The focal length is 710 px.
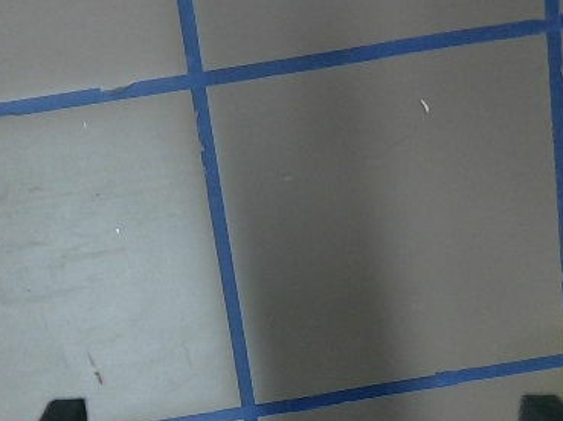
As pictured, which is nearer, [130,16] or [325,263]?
[130,16]

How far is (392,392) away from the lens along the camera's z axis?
527mm

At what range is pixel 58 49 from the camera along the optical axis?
0.469 meters

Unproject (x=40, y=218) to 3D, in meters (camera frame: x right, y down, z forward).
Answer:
(-0.166, 0.006, 0.485)

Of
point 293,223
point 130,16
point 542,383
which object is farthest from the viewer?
point 542,383

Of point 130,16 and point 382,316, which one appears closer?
point 130,16

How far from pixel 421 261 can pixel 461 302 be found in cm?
4.3

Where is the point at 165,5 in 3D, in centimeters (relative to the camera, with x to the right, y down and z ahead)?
(-7.6, -13.5, 47.1)

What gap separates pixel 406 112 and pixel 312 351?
182 mm

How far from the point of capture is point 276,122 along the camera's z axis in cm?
48.9

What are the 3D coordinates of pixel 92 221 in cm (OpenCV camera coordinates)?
(-13.1, 0.8, 48.9)

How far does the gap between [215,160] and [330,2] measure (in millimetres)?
130

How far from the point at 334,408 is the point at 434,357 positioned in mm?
82

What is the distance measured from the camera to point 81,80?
1.554 ft

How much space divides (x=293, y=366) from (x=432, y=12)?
0.264 m

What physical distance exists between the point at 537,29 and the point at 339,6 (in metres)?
0.136

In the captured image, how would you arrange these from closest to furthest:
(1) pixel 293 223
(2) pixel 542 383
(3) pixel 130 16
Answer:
(3) pixel 130 16 < (1) pixel 293 223 < (2) pixel 542 383

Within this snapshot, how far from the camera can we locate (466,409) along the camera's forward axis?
1.749 ft

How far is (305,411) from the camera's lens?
52.3 cm

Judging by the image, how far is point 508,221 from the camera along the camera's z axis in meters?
0.513

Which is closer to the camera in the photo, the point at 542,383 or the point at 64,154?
the point at 64,154

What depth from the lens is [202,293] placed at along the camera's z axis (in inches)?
19.80

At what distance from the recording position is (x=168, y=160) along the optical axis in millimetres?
487
